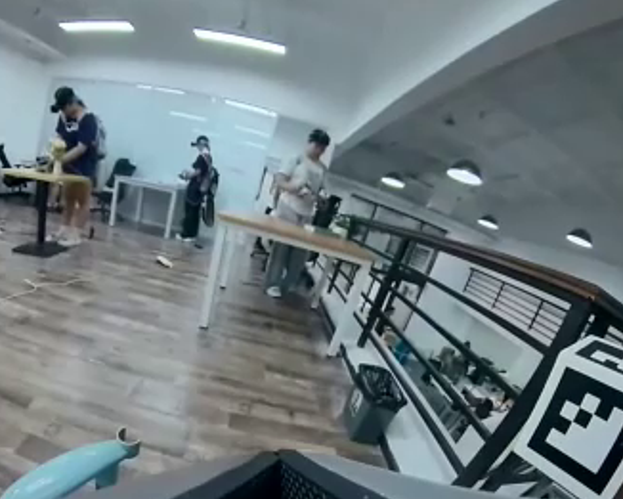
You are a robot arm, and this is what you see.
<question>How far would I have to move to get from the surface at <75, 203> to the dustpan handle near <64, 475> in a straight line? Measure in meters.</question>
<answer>Somewhere around 3.34 m.</answer>
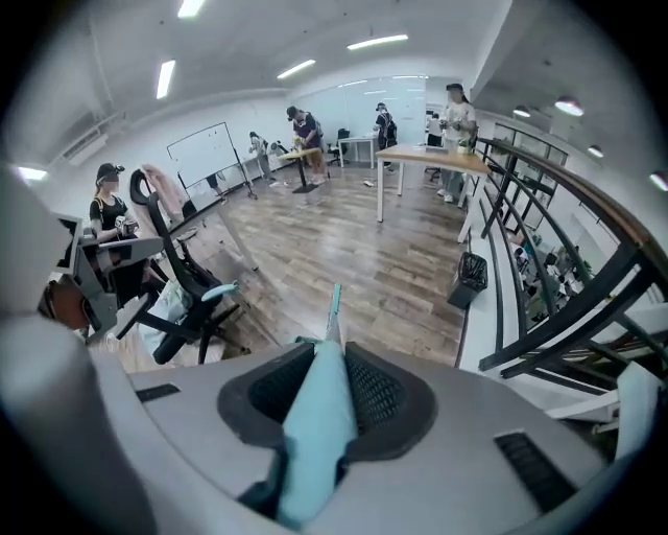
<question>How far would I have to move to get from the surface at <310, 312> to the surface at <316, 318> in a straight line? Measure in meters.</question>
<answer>Somewhere around 0.06 m.</answer>
